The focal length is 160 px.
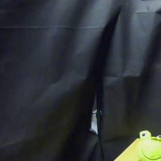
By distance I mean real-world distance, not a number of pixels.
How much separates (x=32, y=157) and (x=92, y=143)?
12.37 inches

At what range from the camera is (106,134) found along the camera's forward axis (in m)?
0.691

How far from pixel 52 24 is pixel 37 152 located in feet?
1.529

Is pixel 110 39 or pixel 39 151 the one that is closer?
pixel 39 151

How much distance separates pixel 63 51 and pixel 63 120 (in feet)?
0.853

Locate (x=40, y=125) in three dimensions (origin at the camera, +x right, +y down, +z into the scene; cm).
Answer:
(-14.3, 15.1, 50.0)

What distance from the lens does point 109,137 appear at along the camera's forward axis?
701 mm

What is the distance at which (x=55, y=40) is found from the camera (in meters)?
0.501

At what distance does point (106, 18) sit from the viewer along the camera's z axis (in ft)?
1.943

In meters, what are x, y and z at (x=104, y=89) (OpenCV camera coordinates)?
(0.103, 0.043, 0.663)

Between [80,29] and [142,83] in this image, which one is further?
[142,83]

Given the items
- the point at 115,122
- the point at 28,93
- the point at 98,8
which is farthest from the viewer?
the point at 115,122

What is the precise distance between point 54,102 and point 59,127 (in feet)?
0.352

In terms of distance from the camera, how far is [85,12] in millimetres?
550

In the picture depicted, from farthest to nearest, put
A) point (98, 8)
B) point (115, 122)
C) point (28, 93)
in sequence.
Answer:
1. point (115, 122)
2. point (98, 8)
3. point (28, 93)

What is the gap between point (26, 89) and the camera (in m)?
0.464

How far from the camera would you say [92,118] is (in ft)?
2.232

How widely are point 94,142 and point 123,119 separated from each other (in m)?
0.185

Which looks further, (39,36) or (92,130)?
(92,130)

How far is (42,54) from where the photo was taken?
19.04 inches

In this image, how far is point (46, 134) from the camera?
0.519 m

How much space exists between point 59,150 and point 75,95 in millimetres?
243

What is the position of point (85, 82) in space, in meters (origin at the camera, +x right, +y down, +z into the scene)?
(0.016, 0.008, 0.578)
